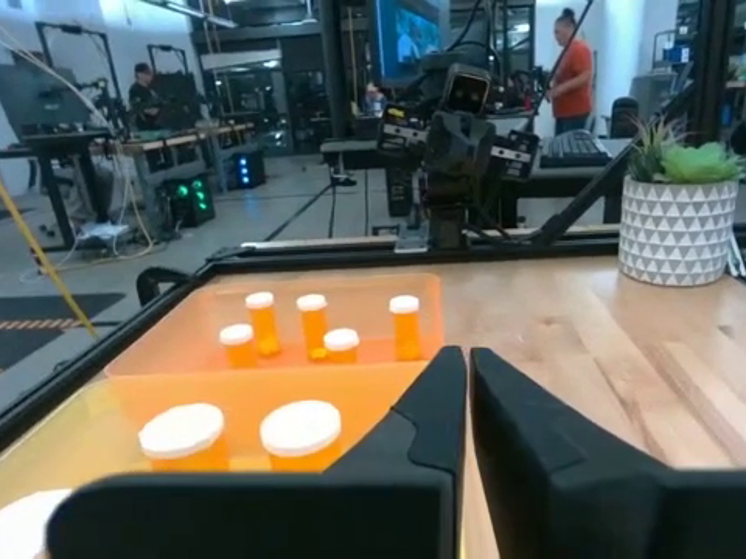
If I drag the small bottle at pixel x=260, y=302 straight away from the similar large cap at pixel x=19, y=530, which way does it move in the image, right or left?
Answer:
right
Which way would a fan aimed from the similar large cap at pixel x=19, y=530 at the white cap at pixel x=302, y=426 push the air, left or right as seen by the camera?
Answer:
right
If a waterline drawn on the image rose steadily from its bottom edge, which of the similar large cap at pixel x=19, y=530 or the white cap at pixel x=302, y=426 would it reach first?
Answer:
the similar large cap
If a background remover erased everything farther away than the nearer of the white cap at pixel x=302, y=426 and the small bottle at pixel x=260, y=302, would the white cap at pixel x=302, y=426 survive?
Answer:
yes
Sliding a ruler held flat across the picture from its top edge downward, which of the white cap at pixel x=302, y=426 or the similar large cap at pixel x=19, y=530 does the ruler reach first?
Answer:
the white cap
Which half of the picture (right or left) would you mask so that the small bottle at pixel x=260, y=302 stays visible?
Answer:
right
